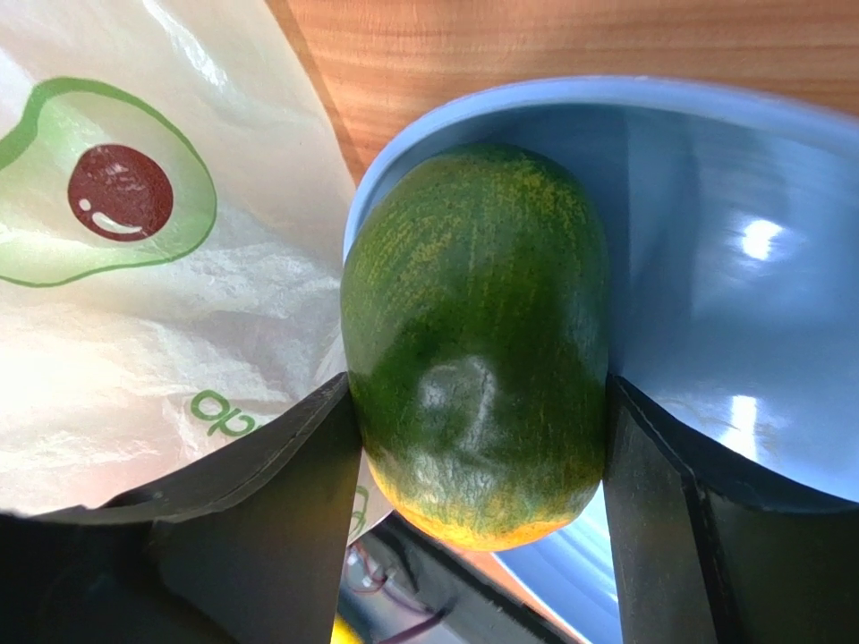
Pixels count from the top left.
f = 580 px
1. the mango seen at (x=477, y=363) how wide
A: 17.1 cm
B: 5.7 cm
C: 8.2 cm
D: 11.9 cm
B
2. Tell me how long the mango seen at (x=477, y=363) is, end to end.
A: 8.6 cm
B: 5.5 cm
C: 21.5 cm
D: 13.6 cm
A
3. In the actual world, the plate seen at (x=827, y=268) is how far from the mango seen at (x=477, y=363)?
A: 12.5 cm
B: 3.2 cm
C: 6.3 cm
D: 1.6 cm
C
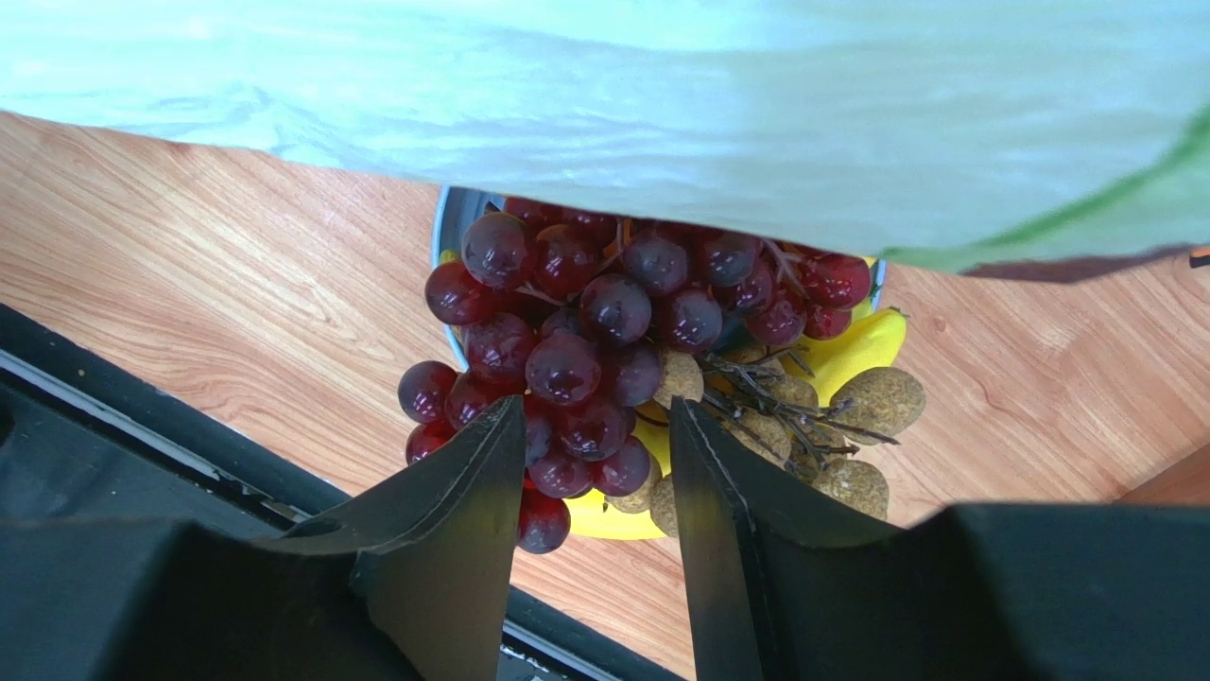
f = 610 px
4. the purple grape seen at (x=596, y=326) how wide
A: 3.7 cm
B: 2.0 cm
B
